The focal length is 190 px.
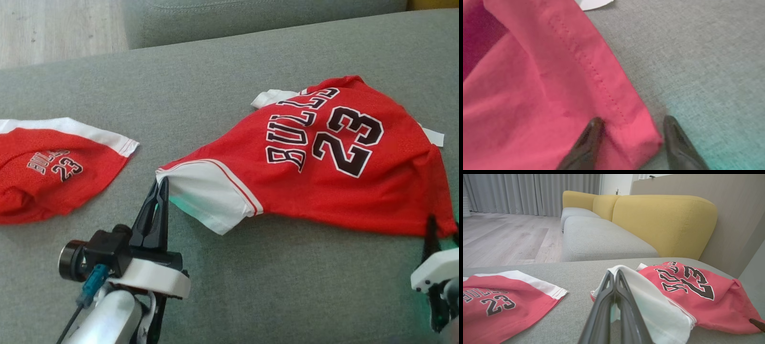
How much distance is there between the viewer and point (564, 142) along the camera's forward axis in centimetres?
10.0

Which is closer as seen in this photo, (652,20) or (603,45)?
(603,45)

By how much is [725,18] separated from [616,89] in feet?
0.32

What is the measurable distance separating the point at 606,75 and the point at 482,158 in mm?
84

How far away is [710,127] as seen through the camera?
89 millimetres

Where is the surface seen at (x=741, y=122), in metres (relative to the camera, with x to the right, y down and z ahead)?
(0.063, 0.019, 0.086)

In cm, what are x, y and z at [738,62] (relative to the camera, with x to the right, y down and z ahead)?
(7.3, -1.4, 10.7)

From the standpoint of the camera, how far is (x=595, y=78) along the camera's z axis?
104 millimetres

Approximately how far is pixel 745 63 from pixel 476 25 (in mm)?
160

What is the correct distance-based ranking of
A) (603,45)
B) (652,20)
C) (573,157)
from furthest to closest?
(652,20) > (603,45) > (573,157)

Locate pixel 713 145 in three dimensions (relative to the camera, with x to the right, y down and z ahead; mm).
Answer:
(48, 29, 84)

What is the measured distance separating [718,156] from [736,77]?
0.155 feet

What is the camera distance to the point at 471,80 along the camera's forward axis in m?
0.12

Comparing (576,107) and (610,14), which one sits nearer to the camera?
(576,107)

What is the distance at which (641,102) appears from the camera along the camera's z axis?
3.86 inches

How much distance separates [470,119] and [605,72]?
8.0 centimetres

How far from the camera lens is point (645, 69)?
11.9 centimetres

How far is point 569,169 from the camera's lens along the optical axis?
0.07m

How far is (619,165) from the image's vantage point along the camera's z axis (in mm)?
88

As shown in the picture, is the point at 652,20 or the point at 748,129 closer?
the point at 748,129

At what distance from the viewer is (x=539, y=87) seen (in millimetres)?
117

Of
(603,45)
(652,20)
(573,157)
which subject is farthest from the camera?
(652,20)

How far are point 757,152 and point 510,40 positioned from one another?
146 millimetres
